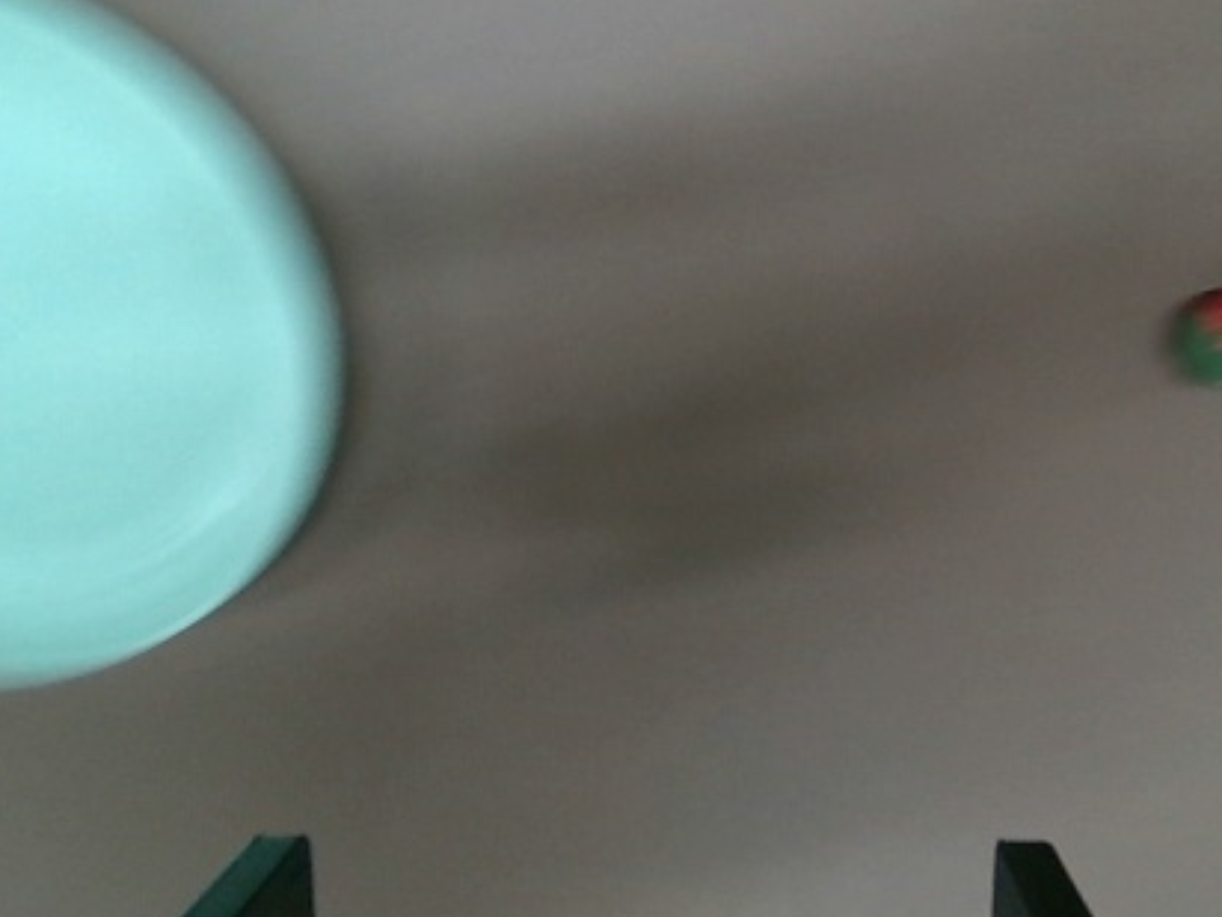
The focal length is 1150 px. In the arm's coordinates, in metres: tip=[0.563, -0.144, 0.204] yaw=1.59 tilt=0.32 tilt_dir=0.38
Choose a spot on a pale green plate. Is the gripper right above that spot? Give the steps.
Pale green plate: pixel (57, 327)
Spot straight below the gripper: (613, 377)
Offset right in the image ≈ -0.157 m
Offset up in the image ≈ 0.027 m
Image right, in the arm's axes = (cos(yaw), sin(yaw)) = (cos(1.59), sin(1.59)) = (-0.019, 1.000)
Image up, in the arm's axes = (-sin(yaw), cos(yaw)) = (-1.000, -0.019)
Move = offset right × image right + offset up × image up = -0.157 × (-0.019, 1.000) + 0.027 × (-1.000, -0.019) = (-0.024, -0.158) m
New position = tip + move = (0.563, -0.144) + (-0.024, -0.158) = (0.539, -0.302) m
Length of the move = √((-0.024)² + (-0.158)²) = 0.160 m
Lined up (within 0.02 m)? 0.160 ≥ 0.02, so no
